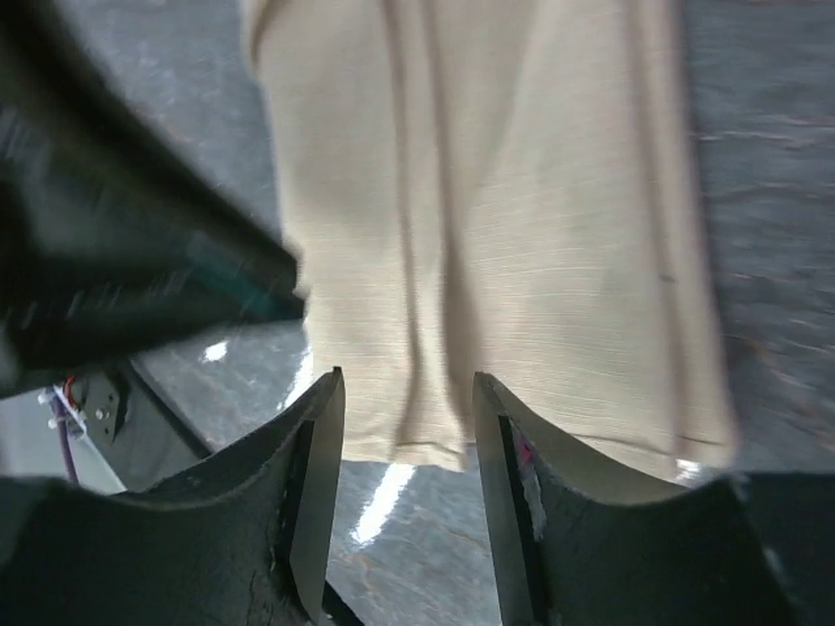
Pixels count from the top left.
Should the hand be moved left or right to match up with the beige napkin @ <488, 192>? Relative to my fingers, the beige napkin @ <488, 192> is on my right.
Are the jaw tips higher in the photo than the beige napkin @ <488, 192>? No.
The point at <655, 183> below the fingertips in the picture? No.
